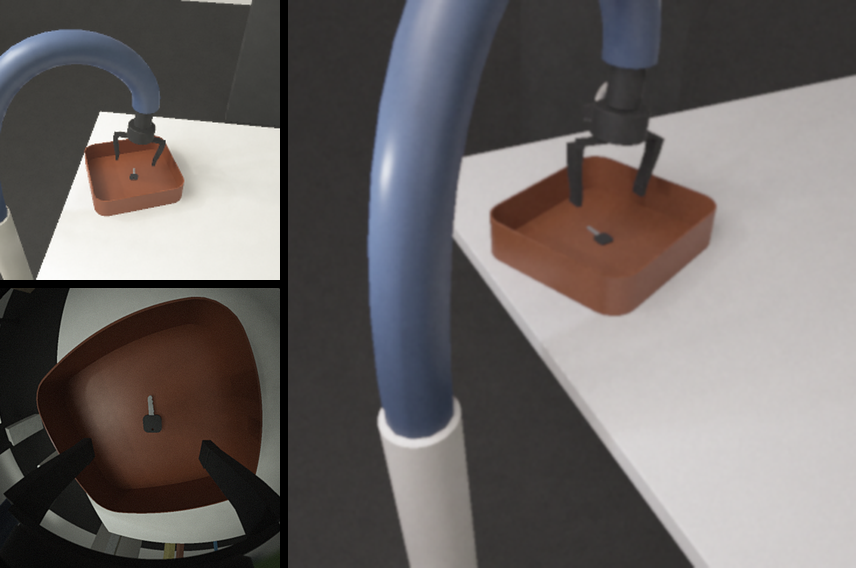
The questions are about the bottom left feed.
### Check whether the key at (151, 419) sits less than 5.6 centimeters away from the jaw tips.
No

